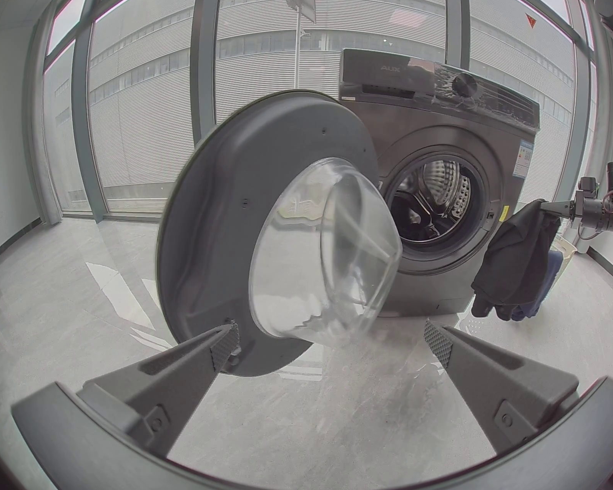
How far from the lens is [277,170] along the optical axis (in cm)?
18.1

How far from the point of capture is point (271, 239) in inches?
8.13

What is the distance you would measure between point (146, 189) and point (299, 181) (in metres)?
1.797

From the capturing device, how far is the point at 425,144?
0.393 metres

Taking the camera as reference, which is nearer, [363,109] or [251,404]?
[363,109]

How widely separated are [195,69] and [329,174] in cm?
124.3

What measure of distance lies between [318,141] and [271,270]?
6.12 inches

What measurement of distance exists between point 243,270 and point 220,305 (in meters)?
0.041

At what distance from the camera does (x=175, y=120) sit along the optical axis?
1040mm

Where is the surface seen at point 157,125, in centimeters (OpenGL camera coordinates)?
(-106.2, 79.4, -106.7)

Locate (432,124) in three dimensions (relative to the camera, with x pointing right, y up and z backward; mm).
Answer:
(289, 278, -358)

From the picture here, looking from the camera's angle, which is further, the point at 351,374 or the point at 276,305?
the point at 351,374

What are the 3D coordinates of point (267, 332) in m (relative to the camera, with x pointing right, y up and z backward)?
(-0.053, -0.117, -0.258)

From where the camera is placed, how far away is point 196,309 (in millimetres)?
162

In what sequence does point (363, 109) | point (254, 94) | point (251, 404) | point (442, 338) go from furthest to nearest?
point (254, 94), point (251, 404), point (363, 109), point (442, 338)

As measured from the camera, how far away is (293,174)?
7.89 inches

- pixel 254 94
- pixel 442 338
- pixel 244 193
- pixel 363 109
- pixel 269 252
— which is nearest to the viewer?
pixel 442 338

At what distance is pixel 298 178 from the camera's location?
0.209m

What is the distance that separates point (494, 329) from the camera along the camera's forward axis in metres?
0.600

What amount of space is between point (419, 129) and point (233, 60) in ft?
4.043

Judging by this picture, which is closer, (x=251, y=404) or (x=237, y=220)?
(x=237, y=220)

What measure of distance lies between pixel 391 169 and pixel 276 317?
41.9 cm

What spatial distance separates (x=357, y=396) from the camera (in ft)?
1.652
